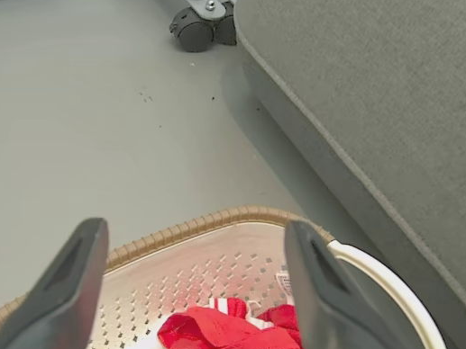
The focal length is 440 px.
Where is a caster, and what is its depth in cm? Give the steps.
Pixel: (189, 28)
Opposite edges: (175, 16), (207, 47)
Apparent size = √((207 − 175)² + (47 − 16)²) = 45 px
Actual size ≈ 6.2 cm
Depth = focal length × actual size / apparent size = 440 × 6.2 / 45 = 60.6 cm
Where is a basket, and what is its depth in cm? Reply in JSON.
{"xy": [214, 257], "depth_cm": 34.0}
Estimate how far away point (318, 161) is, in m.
0.46
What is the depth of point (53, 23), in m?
0.63
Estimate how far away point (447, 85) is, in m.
0.30
